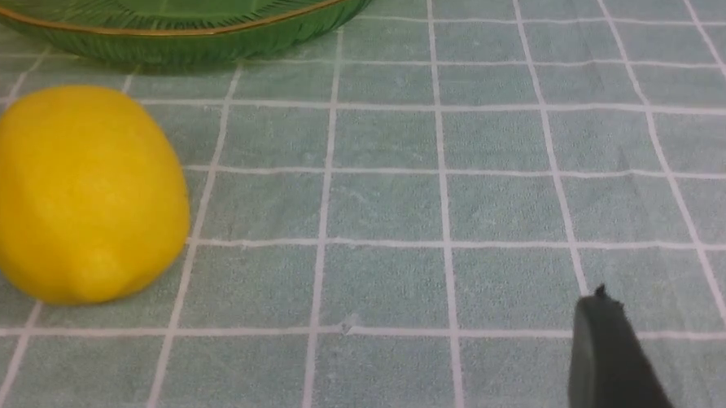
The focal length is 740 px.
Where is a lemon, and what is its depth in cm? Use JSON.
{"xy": [80, 184], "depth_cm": 23.2}
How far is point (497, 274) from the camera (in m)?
0.273
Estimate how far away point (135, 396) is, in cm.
23.5
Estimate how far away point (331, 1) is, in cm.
34.4
